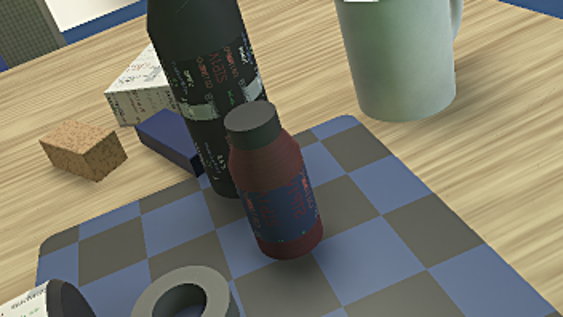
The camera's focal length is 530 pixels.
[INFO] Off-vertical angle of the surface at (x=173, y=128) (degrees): 90
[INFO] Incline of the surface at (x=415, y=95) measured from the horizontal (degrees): 89
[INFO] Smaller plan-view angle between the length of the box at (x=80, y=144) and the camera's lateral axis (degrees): 35
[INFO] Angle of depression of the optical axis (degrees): 35
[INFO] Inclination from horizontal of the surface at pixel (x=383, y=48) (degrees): 89
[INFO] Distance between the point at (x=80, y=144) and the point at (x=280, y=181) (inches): 9.3
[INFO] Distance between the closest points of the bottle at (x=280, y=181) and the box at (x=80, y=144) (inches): 7.1
